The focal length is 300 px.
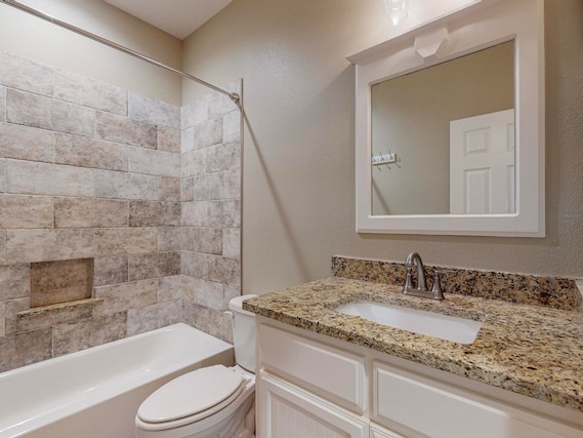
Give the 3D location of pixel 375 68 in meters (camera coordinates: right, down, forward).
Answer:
(0.39, -0.69, 1.34)

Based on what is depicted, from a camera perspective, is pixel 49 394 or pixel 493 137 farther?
pixel 49 394

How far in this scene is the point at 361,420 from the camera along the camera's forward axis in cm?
78

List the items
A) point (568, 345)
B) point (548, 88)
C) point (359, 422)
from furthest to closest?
1. point (548, 88)
2. point (359, 422)
3. point (568, 345)

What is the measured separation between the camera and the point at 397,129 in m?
1.33

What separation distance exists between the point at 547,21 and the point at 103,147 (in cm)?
243

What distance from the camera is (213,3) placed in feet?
6.97

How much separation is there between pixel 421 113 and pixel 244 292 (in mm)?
1498

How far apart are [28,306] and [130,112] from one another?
1.40 meters

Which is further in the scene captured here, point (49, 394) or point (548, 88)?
point (49, 394)

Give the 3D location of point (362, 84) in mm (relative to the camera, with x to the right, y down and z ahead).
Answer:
(337, -636, 1390)

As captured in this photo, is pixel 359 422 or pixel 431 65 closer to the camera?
pixel 359 422

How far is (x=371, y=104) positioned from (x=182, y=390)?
1.60 meters

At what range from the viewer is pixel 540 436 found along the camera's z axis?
1.77ft

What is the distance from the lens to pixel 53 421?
4.39 feet

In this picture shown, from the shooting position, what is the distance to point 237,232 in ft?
6.67

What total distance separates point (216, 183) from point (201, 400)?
4.52 ft

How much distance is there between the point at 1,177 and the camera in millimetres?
1711

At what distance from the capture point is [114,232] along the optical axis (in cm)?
215

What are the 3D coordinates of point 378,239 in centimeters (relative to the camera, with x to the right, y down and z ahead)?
(41, 10, 136)

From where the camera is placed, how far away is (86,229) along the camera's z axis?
2024 millimetres

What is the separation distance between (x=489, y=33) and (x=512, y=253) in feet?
2.64

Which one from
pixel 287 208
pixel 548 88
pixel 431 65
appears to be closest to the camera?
pixel 548 88
